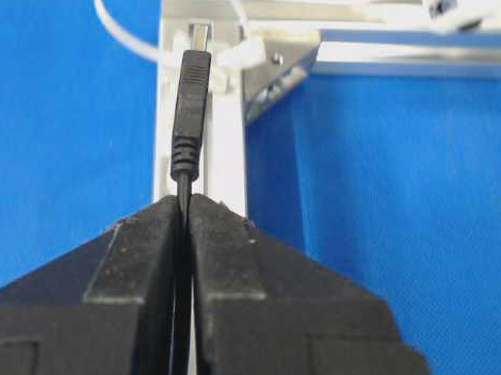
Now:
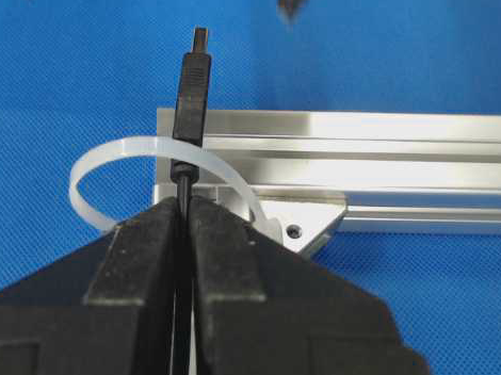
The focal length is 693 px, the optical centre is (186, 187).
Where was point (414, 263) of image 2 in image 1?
[377, 99]
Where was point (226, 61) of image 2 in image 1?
out of view
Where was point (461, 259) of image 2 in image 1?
[417, 96]
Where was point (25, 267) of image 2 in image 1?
[51, 98]
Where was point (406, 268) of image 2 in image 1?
[371, 103]
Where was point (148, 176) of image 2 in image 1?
[155, 29]
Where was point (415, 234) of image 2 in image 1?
[379, 77]
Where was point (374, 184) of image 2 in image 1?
[343, 23]
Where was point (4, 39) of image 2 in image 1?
out of view
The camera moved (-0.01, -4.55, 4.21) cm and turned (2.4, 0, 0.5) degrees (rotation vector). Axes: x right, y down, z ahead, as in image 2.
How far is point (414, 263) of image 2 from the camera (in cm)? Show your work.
Match in image 1: (377, 99)
Lens distortion: small
Without the rotation = (377, 99) rotated by (-2.4, 0, -0.5) degrees = (376, 127)
Shift in y = 127 - 263 = -136 px
Pixels from centre = 127 - 187 = -60 px
Depth = (focal length * move down - pixels from centre * move ahead) / shift = (693 * (-4.55) - (-60) * 4.21) / (-136) = (-3153.15 - (-252.6)) / (-136) = -2900.55 / (-136) = 21.3 cm
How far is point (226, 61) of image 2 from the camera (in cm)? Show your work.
Match in image 1: out of view, so can't triangulate
Depth ≈ 24.9 cm
